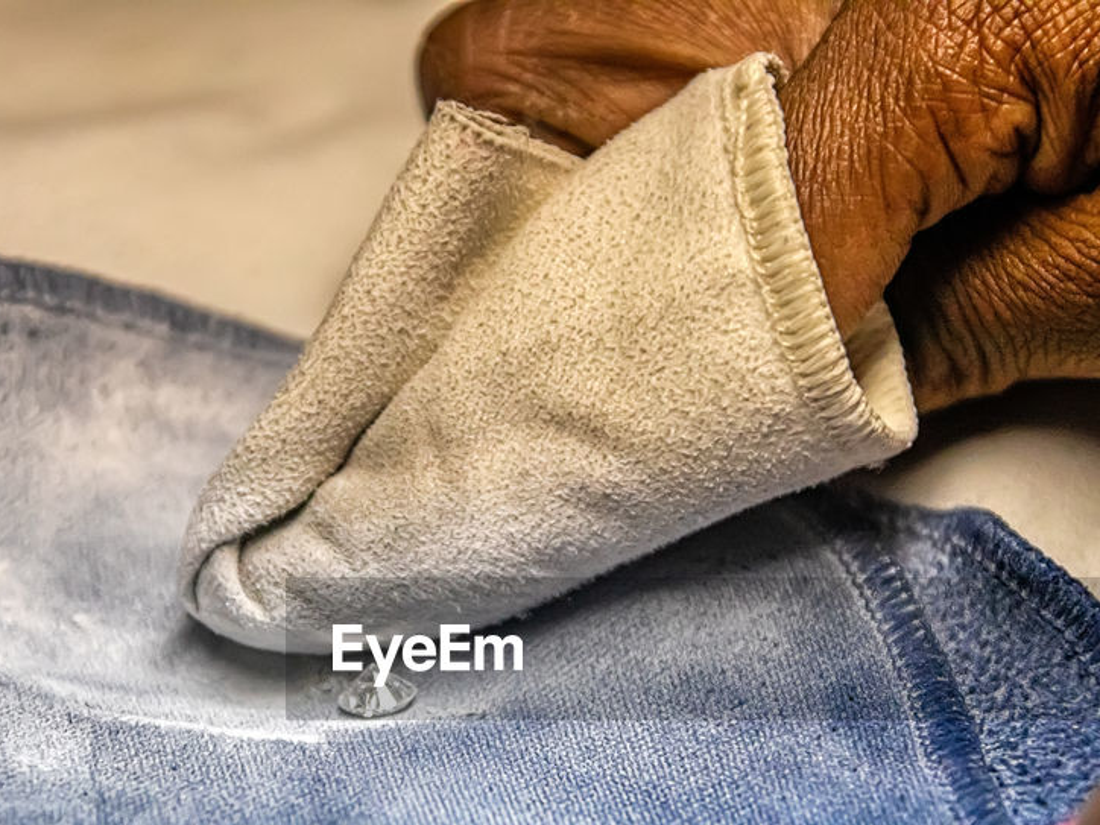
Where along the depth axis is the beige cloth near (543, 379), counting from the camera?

31.4 centimetres

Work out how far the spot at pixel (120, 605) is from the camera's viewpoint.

35.4 centimetres

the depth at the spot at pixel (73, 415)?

37.7 centimetres

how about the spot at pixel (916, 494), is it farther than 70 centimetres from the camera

no

